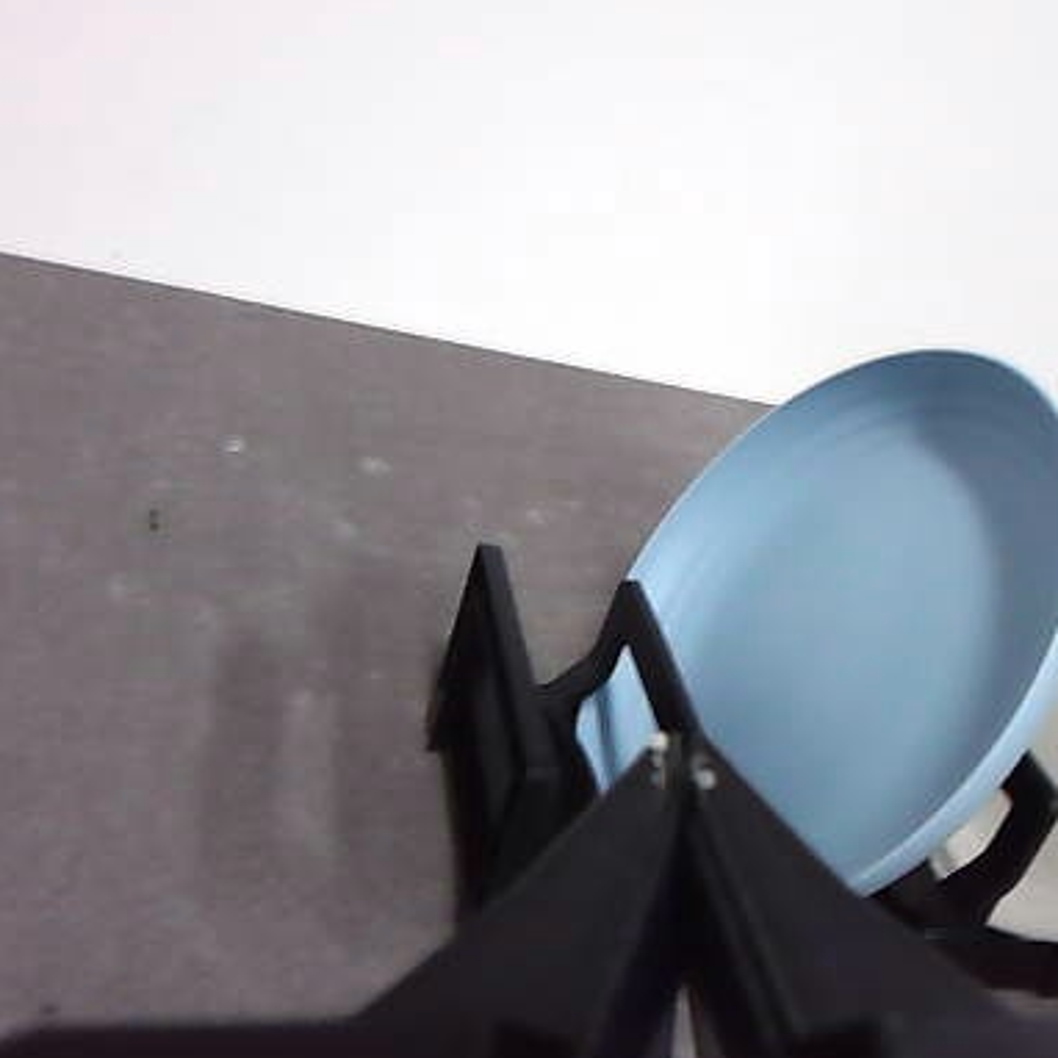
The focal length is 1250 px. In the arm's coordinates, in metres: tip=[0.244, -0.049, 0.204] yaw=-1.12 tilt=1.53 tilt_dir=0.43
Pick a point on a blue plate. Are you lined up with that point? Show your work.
Blue plate: at (882, 602)
Spot straight below the gripper: below the image
Error right in the image ≈ 0.095 m
Error up in the image ≈ 0.253 m
Image right, in the arm's axes = (cos(yaw), sin(yaw)) = (cos(-1.12), sin(-1.12)) = (0.436, -0.900)
Image up, in the arm's axes = (-sin(yaw), cos(yaw)) = (0.900, 0.436)
Move = error right · image right + error up · image up = 0.095 · (0.436, -0.900) + 0.253 · (0.900, 0.436) = (0.269, 0.025) m
Goal = tip + move = (0.244, -0.049) + (0.269, 0.025) = (0.513, -0.024) m
Length of the move = √(0.269² + 0.025²) = 0.270 m
Lined up (within 0.02 m)? 0.270 ≥ 0.02, so no
